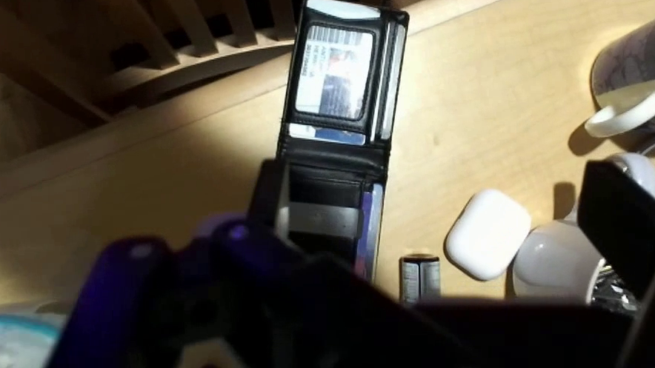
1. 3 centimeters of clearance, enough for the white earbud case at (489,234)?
no
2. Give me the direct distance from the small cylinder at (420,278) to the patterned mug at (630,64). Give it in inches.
About 8.0 inches.
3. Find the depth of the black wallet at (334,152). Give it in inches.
Around 15.2 inches.
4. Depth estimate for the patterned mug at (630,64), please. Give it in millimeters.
Estimated at 365 millimeters.
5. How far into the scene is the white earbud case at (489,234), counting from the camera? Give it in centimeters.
It's about 38.7 centimeters away.
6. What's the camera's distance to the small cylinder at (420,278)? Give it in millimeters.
I'd estimate 371 millimeters.
